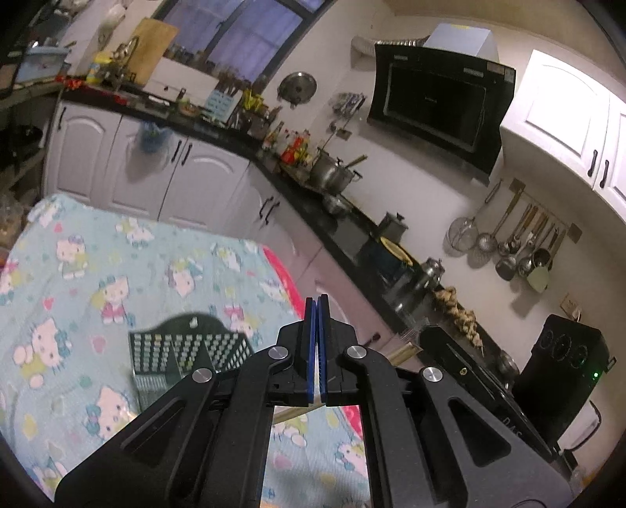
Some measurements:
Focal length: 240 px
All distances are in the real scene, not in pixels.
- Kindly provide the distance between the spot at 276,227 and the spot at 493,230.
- 38.5 inches
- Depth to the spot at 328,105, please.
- 69.2 inches
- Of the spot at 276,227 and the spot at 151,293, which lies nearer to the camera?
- The spot at 151,293
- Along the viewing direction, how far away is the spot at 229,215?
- 54.9 inches
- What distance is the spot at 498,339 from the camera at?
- 30.3 inches
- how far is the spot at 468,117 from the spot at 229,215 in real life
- 55.4 inches
